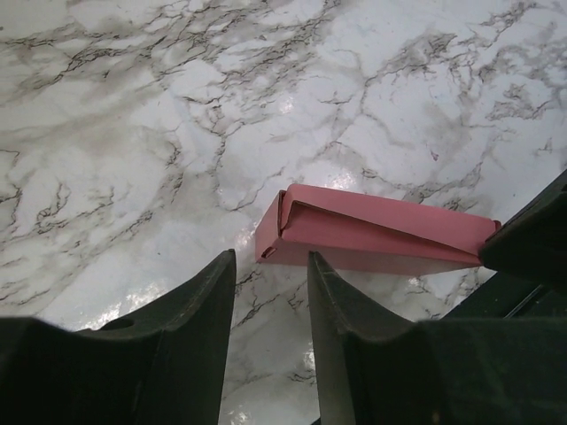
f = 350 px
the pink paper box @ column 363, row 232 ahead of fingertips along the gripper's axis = 2.7cm
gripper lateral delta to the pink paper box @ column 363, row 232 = 4.6cm to the right
